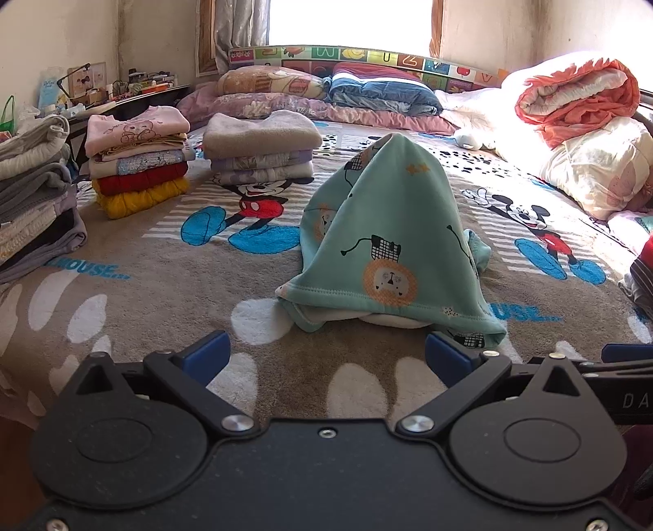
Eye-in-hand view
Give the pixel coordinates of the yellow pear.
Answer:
not in this picture
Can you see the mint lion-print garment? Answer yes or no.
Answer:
yes
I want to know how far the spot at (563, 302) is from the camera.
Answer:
~358 mm
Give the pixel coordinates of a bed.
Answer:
(163, 278)
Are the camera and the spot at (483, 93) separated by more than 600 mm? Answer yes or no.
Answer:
yes
